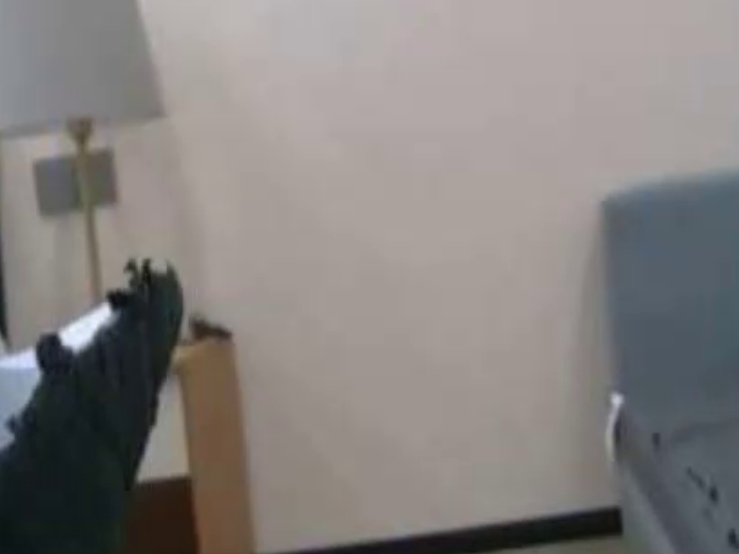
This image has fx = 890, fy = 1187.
Depth reading at the spot at pixel (379, 366)?
A) 3.07m
B) 1.96m
C) 1.26m
-> B
What's the z-distance of the spot at pixel (189, 28) from the camera?
A) 5.21m
B) 1.21m
C) 1.97m
D) 3.20m
-> C
What's the distance between the spot at pixel (283, 35) and the spot at pixel (455, 19)?
A) 1.61m
B) 0.37m
C) 0.77m
-> B
Checking: how far is the spot at pixel (522, 236) from my camera right now?
A) 3.28m
B) 1.90m
C) 5.64m
-> B
